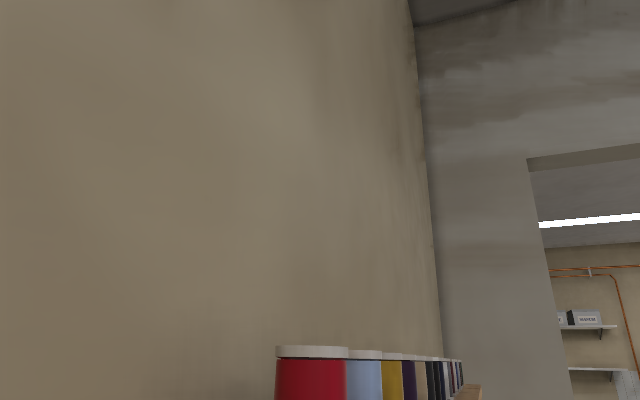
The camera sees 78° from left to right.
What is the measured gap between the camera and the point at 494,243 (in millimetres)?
1280

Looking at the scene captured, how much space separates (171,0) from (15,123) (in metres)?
0.102

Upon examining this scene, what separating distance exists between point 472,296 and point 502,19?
3.618 feet

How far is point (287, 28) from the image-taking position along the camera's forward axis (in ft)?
1.034

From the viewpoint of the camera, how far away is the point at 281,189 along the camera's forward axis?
10.58 inches

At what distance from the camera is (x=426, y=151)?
4.868 ft

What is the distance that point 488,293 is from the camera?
1234 millimetres

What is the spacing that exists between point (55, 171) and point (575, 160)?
5.119 feet

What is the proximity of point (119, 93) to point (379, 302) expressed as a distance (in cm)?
41.9

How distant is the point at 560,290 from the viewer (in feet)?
15.522

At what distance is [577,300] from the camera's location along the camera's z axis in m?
4.633

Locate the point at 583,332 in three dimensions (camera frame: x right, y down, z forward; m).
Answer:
(3.016, 1.516, 4.502)

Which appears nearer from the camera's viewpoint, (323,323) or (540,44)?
(323,323)

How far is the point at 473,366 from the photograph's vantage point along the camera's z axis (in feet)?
3.865

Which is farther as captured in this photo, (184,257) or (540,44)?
(540,44)

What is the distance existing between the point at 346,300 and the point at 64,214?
11.33 inches

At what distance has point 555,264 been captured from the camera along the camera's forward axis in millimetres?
4848

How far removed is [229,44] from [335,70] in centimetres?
22.6

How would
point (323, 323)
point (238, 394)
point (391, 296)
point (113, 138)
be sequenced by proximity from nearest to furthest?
point (113, 138), point (238, 394), point (323, 323), point (391, 296)

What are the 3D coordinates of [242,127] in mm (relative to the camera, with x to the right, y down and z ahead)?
(-45, -42, 229)

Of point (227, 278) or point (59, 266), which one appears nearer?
point (59, 266)

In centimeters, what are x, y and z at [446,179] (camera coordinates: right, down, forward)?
(45.5, -7.4, 141.6)

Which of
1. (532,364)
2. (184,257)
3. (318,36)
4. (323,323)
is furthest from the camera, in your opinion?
(532,364)
